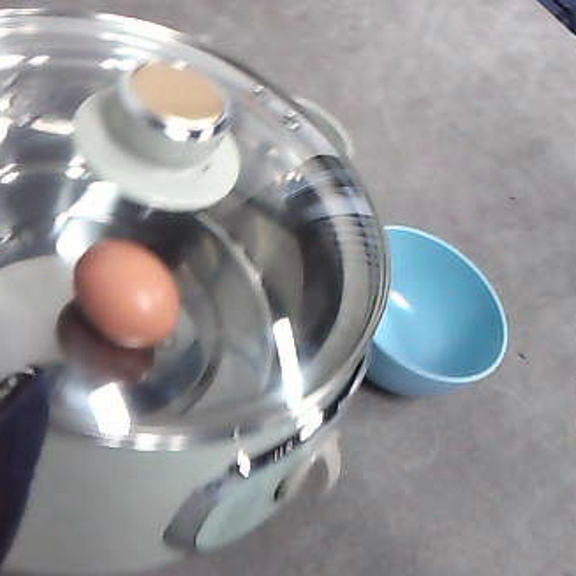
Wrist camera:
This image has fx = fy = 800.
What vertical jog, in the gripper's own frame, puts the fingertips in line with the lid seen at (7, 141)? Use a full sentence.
The TCP, moving up or down in gripper coordinates to center on the lid seen at (7, 141), needs to go 2.7 cm down.
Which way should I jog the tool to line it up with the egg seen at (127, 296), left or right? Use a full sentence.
From the hand's current position, the egg seen at (127, 296) is to the left.
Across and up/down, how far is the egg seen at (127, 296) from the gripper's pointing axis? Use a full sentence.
In the end effector's frame, pointing the fingers straight at the egg seen at (127, 296) calls for a shift of 9.6 cm left and 10.1 cm down.
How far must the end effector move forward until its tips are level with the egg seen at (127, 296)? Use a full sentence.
Counting only the direction the gripper points, the egg seen at (127, 296) is ahead of the jaw tips by 24.7 cm.
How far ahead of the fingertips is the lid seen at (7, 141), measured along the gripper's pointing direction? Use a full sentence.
The approach-axis offset between the TCP and the lid seen at (7, 141) is 27.0 cm.
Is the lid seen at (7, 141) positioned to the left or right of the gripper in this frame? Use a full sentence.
The side of the gripper that the lid seen at (7, 141) is on is the left.
